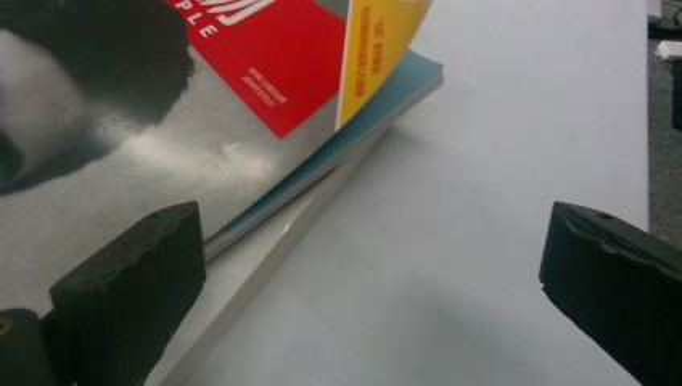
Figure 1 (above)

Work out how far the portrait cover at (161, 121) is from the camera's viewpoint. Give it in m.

approximately 0.123 m

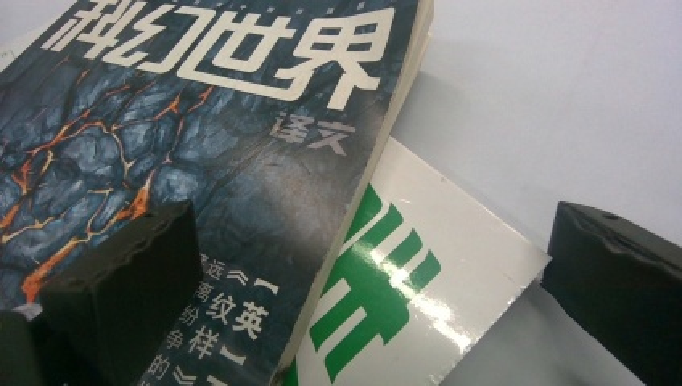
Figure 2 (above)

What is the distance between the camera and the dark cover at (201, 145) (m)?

approximately 0.104 m

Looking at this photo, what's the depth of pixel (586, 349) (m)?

approximately 0.092 m

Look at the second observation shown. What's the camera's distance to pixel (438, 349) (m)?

approximately 0.081 m

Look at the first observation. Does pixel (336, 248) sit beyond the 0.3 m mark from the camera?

no

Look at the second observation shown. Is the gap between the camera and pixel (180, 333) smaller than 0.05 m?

no

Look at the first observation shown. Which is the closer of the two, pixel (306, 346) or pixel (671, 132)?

pixel (306, 346)

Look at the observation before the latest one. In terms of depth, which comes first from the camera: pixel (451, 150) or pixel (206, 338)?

pixel (206, 338)

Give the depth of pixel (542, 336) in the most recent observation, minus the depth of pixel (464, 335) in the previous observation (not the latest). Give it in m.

-0.025 m

